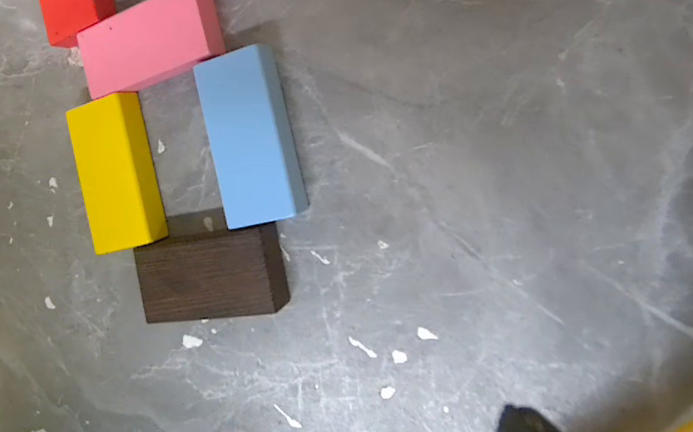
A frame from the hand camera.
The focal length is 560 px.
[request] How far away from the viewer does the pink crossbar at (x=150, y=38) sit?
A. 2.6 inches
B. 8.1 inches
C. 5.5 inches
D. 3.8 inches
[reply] B.
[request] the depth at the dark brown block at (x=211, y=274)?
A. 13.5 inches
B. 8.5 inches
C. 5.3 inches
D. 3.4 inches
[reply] B.
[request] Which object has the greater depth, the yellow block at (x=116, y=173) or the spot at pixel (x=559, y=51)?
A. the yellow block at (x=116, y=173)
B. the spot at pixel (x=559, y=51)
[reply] A.
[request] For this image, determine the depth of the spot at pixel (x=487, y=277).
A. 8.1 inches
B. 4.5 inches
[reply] A.
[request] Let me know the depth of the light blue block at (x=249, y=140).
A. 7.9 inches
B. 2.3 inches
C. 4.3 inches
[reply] A.
